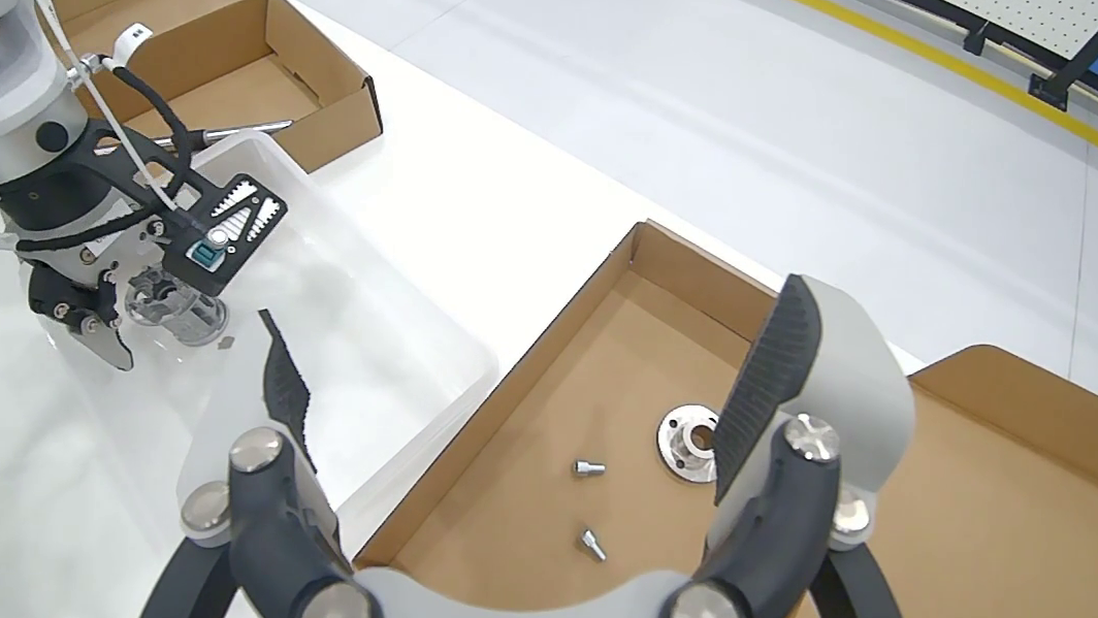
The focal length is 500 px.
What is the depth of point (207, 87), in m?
0.54
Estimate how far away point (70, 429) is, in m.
0.35
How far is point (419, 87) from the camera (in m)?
0.55
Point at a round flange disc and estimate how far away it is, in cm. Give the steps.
Pixel: (685, 438)
Opposite edges: (684, 480), (687, 404)
Apparent size = √((687 − 684)² + (480 − 404)²) = 76 px
True size ≈ 5.1 cm
Distance from the camera = focal length × true size ÷ apparent size = 500 × 5.1 ÷ 76 = 33.6 cm
